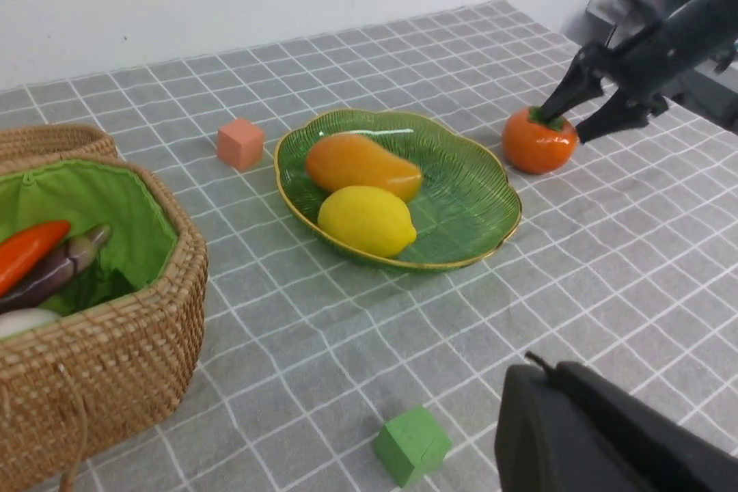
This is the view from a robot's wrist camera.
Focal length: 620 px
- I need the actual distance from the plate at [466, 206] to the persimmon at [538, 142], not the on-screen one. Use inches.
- 4.8 inches
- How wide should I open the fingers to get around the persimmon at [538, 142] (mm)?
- 80 millimeters
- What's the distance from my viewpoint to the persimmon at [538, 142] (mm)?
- 691 millimeters
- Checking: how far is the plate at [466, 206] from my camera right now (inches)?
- 25.8 inches
